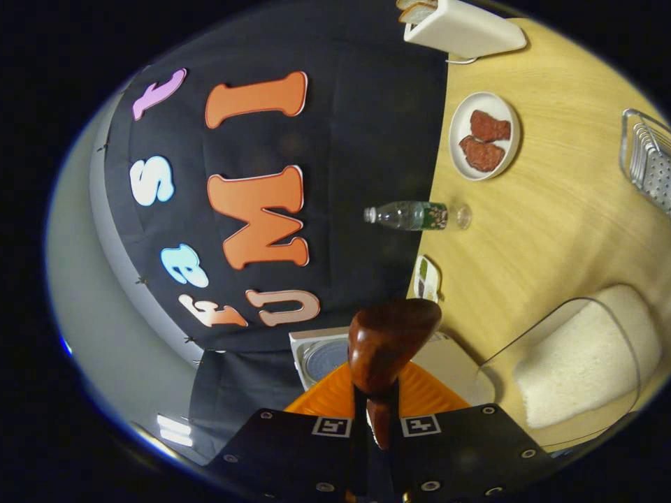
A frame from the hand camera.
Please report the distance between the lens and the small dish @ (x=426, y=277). Approximately 25.8 inches.
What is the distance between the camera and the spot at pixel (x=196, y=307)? Estimated at 34.9 inches.
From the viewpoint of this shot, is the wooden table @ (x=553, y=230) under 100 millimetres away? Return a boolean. false
